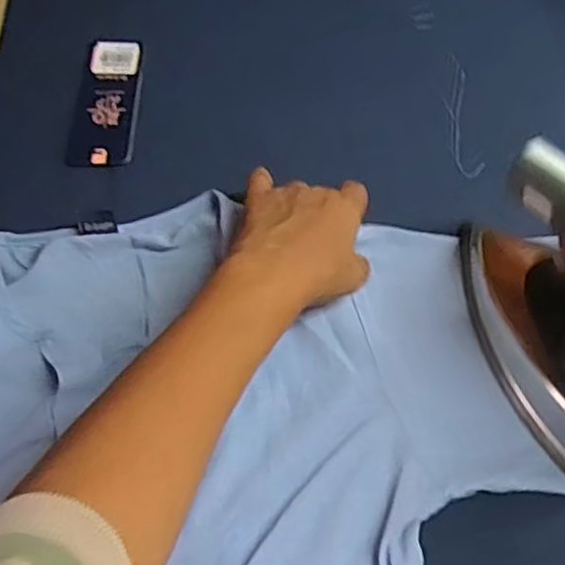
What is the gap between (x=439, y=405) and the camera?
43.0cm

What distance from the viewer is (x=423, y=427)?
42.2cm

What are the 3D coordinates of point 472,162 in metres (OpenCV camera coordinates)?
(0.145, -0.091, 0.508)

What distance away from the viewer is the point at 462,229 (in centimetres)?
47.5

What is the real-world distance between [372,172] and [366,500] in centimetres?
25.2

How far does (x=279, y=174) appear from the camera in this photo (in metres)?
0.53

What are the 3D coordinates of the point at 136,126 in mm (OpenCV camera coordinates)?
(-111, -120, 514)

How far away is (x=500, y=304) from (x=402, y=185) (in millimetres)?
133

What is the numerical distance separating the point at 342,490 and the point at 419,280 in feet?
0.50

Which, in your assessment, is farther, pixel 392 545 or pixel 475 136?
pixel 475 136

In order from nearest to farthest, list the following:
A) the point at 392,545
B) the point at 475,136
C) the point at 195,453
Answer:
the point at 195,453
the point at 392,545
the point at 475,136

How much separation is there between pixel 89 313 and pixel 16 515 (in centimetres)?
23.5

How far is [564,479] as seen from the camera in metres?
0.41

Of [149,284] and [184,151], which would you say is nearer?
[149,284]

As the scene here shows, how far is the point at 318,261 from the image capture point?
385mm

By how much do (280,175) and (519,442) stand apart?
263 mm

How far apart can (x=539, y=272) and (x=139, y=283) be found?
26.2 centimetres

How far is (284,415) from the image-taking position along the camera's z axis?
42.4 cm

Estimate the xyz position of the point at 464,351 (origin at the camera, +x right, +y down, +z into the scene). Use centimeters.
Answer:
(12.2, 4.6, 44.5)

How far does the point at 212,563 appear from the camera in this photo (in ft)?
1.26

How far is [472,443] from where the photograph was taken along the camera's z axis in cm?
41.9

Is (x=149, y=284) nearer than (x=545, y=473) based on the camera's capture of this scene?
No

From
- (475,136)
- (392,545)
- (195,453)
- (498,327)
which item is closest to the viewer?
(195,453)
